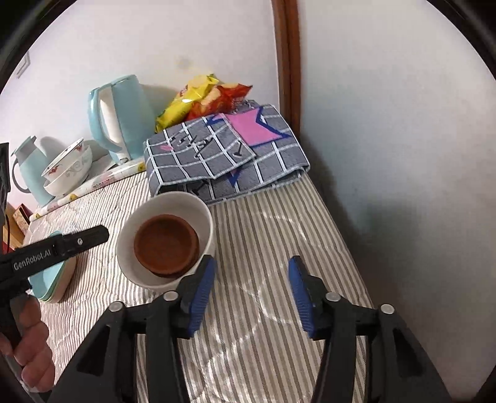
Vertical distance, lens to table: 21.2 centimeters
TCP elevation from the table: 8.8 centimeters
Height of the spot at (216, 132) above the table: 5.8 centimeters
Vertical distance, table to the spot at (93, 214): 0.0 centimeters
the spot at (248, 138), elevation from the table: 4.9 centimeters
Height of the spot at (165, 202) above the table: 5.2 centimeters
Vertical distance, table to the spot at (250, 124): 6.2 centimeters
